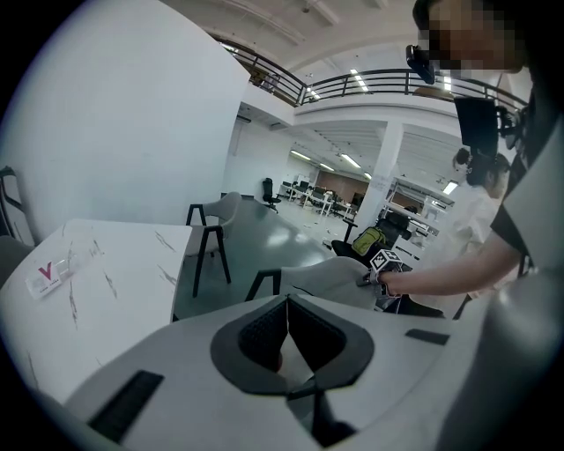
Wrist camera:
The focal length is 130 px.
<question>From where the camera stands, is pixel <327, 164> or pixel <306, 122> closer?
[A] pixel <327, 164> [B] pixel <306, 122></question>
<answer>[B] pixel <306, 122></answer>
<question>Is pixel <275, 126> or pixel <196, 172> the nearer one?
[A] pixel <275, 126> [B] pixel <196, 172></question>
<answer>[B] pixel <196, 172></answer>
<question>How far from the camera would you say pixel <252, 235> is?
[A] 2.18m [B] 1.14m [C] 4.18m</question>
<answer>[A] 2.18m</answer>
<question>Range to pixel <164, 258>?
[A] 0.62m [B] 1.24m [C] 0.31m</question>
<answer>[C] 0.31m</answer>
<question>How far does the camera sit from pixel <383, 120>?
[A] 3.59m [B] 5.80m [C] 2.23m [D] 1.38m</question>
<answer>[D] 1.38m</answer>
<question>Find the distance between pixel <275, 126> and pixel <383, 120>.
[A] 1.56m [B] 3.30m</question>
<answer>[B] 3.30m</answer>
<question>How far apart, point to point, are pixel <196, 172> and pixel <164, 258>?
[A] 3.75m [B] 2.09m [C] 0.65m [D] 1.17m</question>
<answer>[D] 1.17m</answer>
